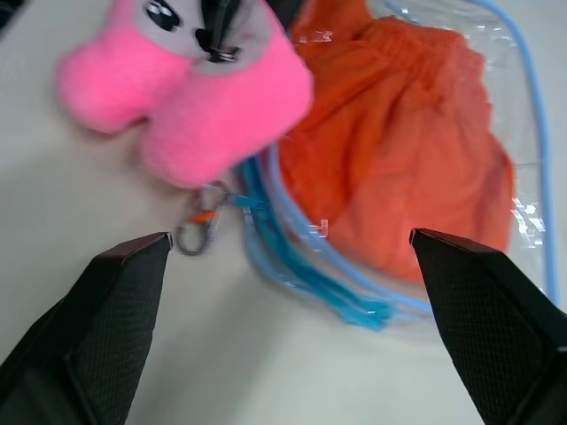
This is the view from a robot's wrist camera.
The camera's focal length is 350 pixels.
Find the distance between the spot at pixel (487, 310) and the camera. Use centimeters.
Roughly 6.8 centimeters from the viewpoint.
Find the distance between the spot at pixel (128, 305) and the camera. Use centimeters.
Roughly 7.2 centimeters from the viewpoint.
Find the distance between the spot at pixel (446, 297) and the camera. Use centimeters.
Roughly 8.3 centimeters from the viewpoint.
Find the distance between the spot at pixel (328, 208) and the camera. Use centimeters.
Roughly 16.4 centimeters from the viewpoint.
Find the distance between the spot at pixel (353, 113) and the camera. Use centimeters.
Roughly 18.4 centimeters from the viewpoint.
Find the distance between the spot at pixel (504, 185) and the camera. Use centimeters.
Roughly 21.5 centimeters from the viewpoint.
